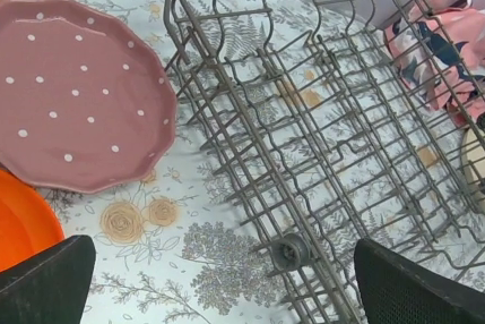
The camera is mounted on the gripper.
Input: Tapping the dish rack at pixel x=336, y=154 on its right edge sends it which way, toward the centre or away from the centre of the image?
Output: toward the centre
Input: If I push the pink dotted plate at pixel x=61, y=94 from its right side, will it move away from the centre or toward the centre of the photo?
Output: away from the centre
